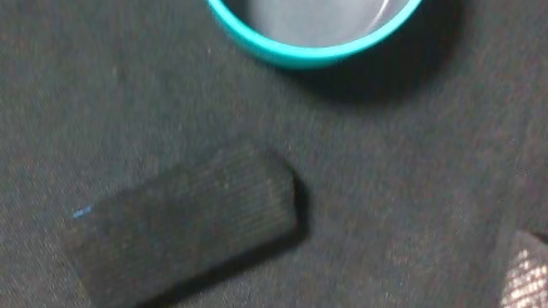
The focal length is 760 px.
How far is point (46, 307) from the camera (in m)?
0.405
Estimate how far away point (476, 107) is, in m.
0.403
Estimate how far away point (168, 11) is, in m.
0.414
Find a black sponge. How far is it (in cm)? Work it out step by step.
Position in the image: (149, 238)
Edges: (78, 273), (290, 171)
Size in pixels = sqrt((290 - 78)^2 + (273 - 171)^2) = 235 px
Real size: about 11.8 cm
Depth = focal length * real size / size in pixels = 760 * 11.8 / 235 = 38.2 cm
